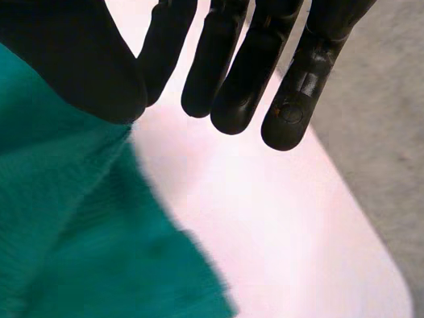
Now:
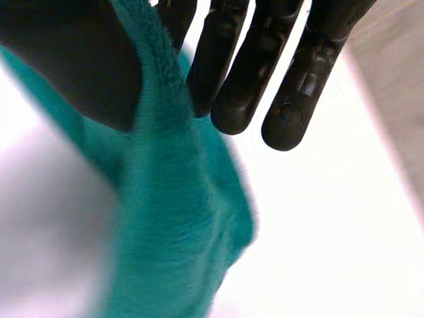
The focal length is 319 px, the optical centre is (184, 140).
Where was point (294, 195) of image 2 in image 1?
[231, 153]
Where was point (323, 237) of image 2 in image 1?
[268, 193]
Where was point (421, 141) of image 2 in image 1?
[338, 89]
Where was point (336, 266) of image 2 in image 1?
[286, 221]
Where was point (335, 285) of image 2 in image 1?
[288, 240]
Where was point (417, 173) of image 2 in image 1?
[339, 120]
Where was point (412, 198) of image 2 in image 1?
[339, 146]
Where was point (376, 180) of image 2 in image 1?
[306, 132]
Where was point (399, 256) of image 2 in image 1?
[339, 201]
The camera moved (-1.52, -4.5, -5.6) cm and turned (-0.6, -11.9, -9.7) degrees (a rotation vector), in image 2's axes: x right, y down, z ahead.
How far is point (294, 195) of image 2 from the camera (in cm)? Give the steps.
Same point in image 1: (231, 153)
Lens distortion: small
With the camera's turn undone = (231, 153) rotated by (0.6, 11.9, 9.7) degrees = (299, 164)
Shift in y = 164 − 195 = -31 px
Pixels from centre = 164 − 140 = 24 px
Depth = (focal length × move down − pixels from centre × move ahead) ÷ shift = (319 × (-4.5) − 24 × (-5.6)) ÷ (-31) = (-1435.5 − (-134.4)) ÷ (-31) = -1301.1 ÷ (-31) = 42.0 cm
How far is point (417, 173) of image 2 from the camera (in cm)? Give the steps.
Same point in image 1: (339, 120)
Lens distortion: small
With the camera's turn undone = (339, 120) rotated by (0.6, 11.9, 9.7) degrees = (433, 150)
Shift in y = 150 − 173 = -23 px
Pixels from centre = 150 − 140 = 10 px
Depth = (focal length × move down − pixels from centre × move ahead) ÷ shift = (319 × (-4.5) − 10 × (-5.6)) ÷ (-23) = (-1435.5 − (-56)) ÷ (-23) = -1379.5 ÷ (-23) = 60.0 cm
